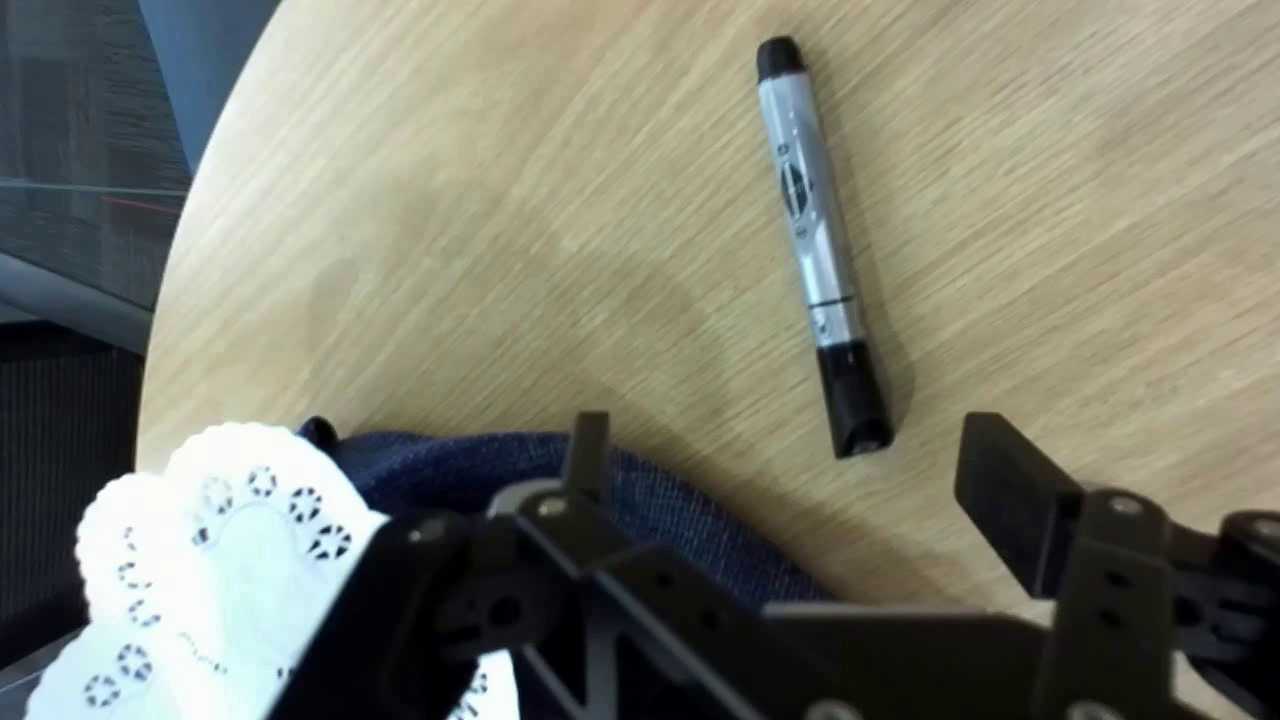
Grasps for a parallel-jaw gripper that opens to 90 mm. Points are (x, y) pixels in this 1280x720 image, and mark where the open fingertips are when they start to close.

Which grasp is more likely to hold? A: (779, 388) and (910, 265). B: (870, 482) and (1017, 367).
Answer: A

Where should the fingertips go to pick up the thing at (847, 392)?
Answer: [[766, 263], [887, 233]]

